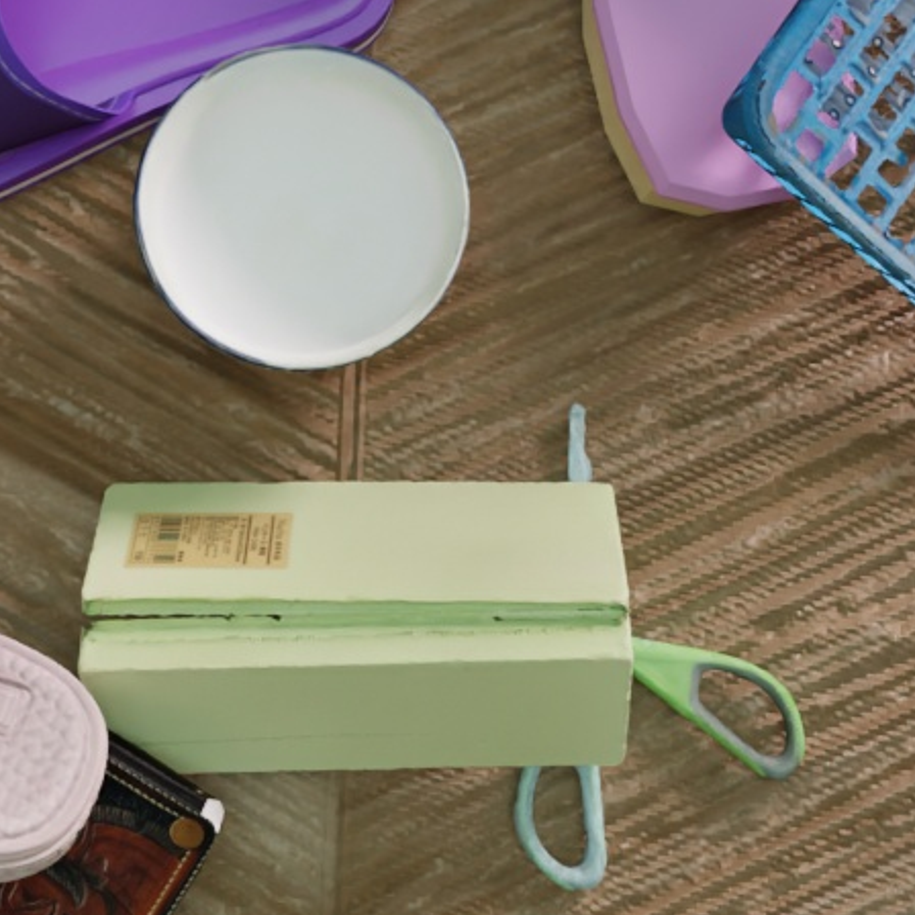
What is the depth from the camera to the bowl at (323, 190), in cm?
68.2
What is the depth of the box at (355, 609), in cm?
65.7
